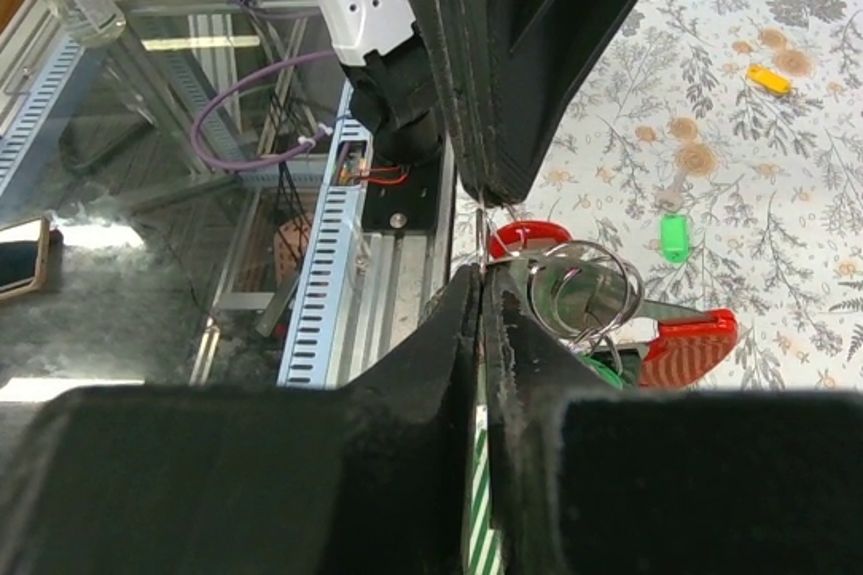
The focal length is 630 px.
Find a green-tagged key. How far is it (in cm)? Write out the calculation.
Pixel: (675, 244)
Edge pixels: (675, 215), (675, 262)
Span in pixels = 262 - 215 = 47 px
True span ~ 4.4 cm
Depth = focal length * true span / span in pixels = 630 * 4.4 / 47 = 59.0 cm
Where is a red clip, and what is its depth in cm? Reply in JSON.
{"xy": [685, 351], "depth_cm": 16.9}
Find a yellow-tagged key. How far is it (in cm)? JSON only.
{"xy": [774, 82], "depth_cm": 65.5}
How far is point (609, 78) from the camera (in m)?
0.676
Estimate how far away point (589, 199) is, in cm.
58.9
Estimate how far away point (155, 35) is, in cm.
76.2
